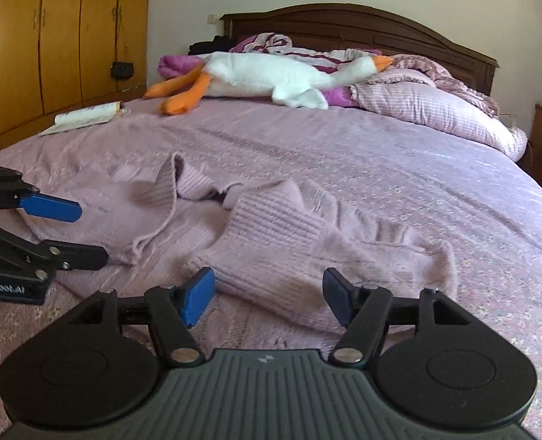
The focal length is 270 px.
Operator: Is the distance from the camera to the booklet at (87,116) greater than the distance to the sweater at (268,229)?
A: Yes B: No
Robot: A
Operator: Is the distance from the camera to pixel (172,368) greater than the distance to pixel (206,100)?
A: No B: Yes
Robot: A
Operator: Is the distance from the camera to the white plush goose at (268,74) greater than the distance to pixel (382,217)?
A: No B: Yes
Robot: B
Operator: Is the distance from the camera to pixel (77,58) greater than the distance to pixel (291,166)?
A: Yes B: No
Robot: A
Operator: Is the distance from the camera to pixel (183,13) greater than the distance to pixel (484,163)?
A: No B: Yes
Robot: B
